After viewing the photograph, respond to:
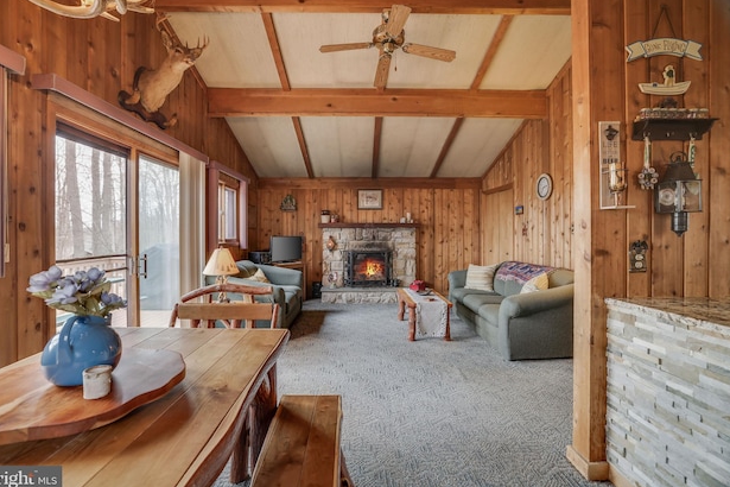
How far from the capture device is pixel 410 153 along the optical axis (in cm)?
584

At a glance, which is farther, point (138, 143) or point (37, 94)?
point (138, 143)

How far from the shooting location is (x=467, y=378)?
2808mm

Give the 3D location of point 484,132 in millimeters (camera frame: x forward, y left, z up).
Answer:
(5276, -1931, 1796)

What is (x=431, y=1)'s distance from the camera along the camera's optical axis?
276 cm

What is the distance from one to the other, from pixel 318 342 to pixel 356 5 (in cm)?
331

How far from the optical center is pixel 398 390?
2581mm

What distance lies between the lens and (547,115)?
4.39 meters

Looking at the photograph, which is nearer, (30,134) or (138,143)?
(30,134)

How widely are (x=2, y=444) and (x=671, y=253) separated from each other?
2.59m

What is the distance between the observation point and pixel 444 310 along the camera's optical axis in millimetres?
3755

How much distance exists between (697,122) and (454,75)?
116 inches

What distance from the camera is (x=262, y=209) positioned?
21.7ft

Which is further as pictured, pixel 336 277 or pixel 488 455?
pixel 336 277

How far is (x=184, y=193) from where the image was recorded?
3597 millimetres

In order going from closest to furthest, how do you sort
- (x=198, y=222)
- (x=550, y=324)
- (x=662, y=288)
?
(x=662, y=288)
(x=550, y=324)
(x=198, y=222)

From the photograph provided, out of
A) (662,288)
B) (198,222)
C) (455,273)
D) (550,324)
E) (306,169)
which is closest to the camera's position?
(662,288)

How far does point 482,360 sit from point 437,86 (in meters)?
3.38

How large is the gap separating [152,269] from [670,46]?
4.38 metres

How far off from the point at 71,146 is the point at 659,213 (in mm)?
3795

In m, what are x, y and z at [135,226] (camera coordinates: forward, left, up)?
(3.00, 2.13, 0.16)

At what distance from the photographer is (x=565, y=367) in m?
3.04

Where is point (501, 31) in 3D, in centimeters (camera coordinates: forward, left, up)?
(345, -145, 225)
